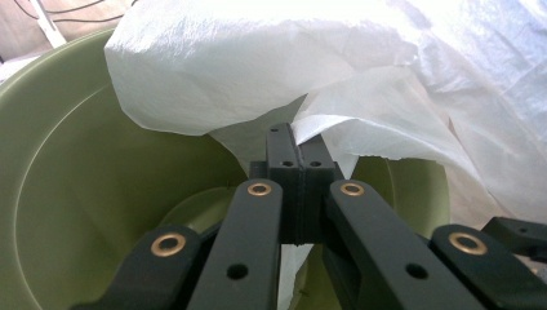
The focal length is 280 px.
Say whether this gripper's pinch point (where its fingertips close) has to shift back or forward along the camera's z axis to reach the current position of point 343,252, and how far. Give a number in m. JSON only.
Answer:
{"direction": "back", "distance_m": 0.032}

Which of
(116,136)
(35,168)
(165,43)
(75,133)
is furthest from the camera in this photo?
(116,136)

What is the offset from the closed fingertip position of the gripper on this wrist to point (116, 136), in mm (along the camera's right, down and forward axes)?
(-110, -8, 79)

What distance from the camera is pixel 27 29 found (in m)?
1.52

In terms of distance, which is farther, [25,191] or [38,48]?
[38,48]

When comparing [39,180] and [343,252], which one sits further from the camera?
[39,180]

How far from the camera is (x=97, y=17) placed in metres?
1.69

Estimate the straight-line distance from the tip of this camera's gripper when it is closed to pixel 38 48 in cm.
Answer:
187.3

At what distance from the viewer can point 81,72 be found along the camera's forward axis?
6.51 inches

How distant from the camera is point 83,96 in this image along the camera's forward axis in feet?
0.56

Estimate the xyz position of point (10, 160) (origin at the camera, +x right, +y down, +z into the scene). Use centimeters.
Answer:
(-12.4, 0.3, 13.1)

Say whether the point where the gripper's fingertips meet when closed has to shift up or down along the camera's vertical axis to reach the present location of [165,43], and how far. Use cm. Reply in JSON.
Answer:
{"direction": "up", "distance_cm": 4.5}

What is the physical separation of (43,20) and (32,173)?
1.81 metres

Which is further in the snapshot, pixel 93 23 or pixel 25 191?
pixel 93 23

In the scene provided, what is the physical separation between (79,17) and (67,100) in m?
2.00

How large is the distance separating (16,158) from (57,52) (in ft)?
0.20

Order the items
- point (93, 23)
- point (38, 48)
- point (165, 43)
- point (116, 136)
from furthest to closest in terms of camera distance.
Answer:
1. point (93, 23)
2. point (38, 48)
3. point (116, 136)
4. point (165, 43)

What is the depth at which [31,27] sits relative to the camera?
1.52 metres

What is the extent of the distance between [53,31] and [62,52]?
1769 mm

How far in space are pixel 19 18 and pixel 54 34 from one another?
32.0 cm

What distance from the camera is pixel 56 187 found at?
0.504 feet

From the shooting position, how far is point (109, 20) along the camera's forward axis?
168.0 centimetres

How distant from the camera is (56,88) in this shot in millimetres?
154

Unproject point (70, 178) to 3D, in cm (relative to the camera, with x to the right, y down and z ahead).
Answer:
(-11.9, 1.4, 16.3)

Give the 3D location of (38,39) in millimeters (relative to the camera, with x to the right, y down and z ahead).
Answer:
(-1245, -611, 1469)

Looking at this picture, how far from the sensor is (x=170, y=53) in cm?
12.4

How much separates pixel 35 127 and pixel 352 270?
0.17 metres
